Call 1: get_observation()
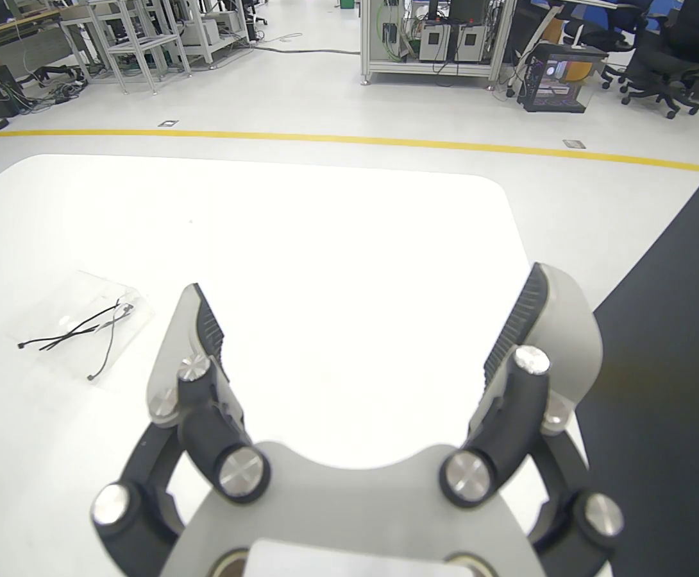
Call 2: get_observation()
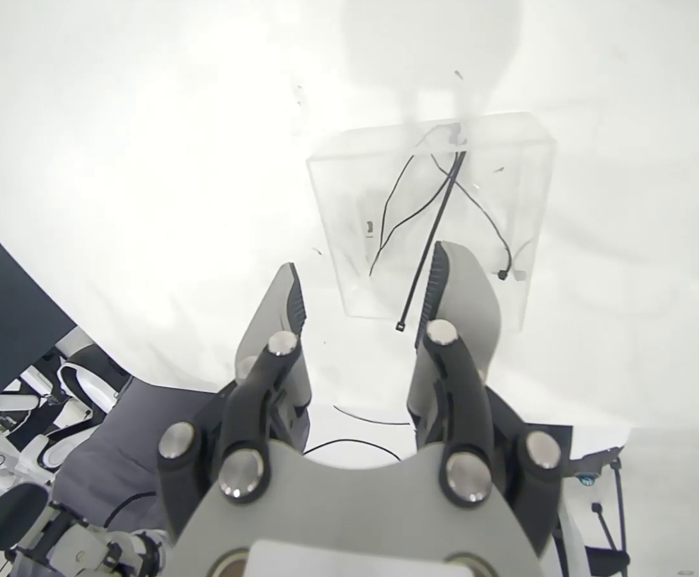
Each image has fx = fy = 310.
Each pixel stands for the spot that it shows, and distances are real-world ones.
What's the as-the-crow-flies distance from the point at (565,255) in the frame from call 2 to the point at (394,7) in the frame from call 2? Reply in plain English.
Looks like 0.14 m.
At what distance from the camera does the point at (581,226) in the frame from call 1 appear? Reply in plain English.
Roughly 1.47 m from the viewpoint.
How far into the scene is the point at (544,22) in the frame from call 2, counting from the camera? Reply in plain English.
Somewhere near 0.10 m.
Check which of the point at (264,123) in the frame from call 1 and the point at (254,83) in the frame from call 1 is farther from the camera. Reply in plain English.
Probably the point at (254,83) in the frame from call 1.
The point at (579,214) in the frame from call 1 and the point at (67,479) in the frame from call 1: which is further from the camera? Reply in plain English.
The point at (579,214) in the frame from call 1, by depth.
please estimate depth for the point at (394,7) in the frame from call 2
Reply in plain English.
Depth: 0.11 m.
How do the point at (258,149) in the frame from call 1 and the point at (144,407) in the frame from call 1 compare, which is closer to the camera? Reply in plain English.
Should be the point at (144,407) in the frame from call 1.
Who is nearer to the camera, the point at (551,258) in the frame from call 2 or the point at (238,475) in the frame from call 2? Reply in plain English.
The nearer one is the point at (238,475) in the frame from call 2.
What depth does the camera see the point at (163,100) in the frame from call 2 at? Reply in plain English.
0.17 m from the camera.
